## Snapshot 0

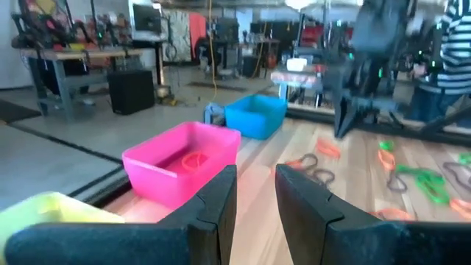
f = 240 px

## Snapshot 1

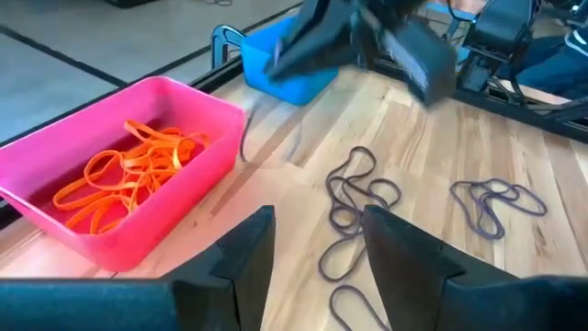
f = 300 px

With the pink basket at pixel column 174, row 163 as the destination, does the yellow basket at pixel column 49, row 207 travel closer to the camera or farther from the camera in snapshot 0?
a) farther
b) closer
a)
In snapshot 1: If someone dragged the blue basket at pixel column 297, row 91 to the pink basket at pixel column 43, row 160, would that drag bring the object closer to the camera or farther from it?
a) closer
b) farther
a)
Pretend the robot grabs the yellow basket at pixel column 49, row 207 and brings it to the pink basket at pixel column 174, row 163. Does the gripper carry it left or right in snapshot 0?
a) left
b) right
b)
